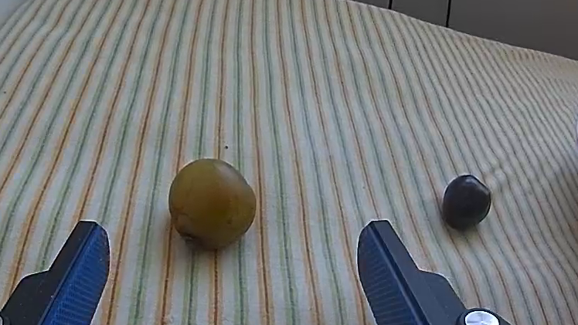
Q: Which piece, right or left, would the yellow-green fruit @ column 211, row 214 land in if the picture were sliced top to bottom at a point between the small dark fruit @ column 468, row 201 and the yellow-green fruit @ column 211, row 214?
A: Left.
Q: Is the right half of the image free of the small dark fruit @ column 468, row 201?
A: No.
